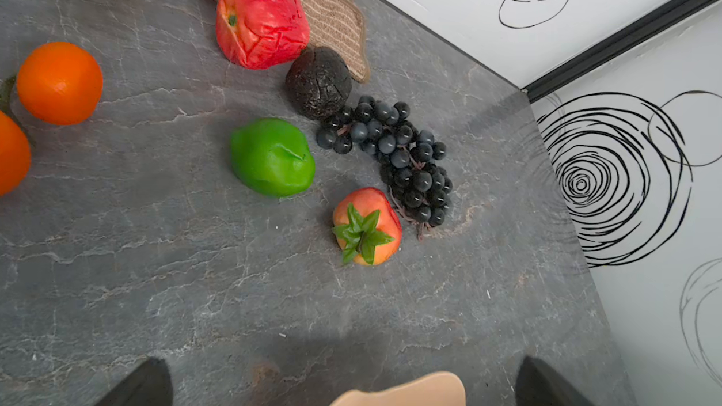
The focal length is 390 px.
are your jaws right of the dark avocado at (316, 82)? yes
Should the gripper move down or up in the image if it needs to close in on the crumpled red apple at (261, 20)? up
So in this frame, is the gripper off to the left or the right of the crumpled red apple at (261, 20)? right
Should the robot shift its gripper right or left to make more space between the gripper and the strawberry at (365, 226)? left
Relative to the strawberry at (365, 226), is the dark avocado at (316, 82) up or down in the image? up
